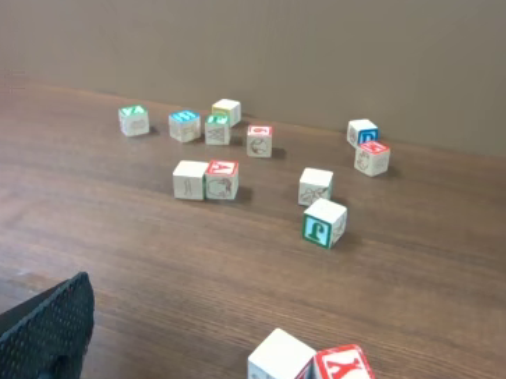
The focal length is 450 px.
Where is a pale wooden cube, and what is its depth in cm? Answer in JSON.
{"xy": [222, 174], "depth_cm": 45.7}
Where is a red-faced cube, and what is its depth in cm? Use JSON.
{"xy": [342, 369], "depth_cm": 26.2}
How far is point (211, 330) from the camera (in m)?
0.317
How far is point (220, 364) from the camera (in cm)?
29.3
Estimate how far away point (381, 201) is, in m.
0.487
